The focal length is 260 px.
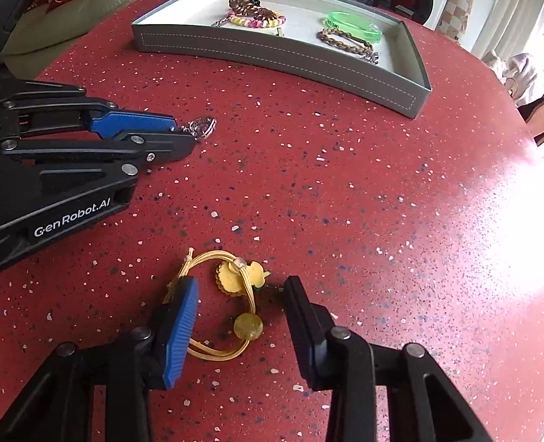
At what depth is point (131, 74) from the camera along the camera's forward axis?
7.62 inches

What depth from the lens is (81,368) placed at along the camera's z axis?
5.4cm

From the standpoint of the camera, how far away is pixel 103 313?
11.2 cm

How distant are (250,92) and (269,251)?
130 millimetres

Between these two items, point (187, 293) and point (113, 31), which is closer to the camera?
point (187, 293)

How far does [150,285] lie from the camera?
12.2 cm

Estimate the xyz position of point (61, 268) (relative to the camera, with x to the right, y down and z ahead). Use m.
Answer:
(-0.126, 0.029, 0.117)

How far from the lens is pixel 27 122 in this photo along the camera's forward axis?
8.1cm

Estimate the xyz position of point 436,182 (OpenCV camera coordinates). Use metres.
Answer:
(0.132, -0.030, 0.175)

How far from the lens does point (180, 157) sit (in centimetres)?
15.1

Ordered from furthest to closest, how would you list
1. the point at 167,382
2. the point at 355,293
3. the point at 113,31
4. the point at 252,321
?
the point at 113,31
the point at 355,293
the point at 252,321
the point at 167,382

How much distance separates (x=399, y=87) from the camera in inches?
6.98

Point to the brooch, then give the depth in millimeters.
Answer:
(204, 126), 167 millimeters

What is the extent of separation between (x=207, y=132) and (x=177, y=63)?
107 millimetres

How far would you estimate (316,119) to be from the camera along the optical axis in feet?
0.60

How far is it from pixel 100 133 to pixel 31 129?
1.68 inches

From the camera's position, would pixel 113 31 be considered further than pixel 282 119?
Yes

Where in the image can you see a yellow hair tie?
[240,275]

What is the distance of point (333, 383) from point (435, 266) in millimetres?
122
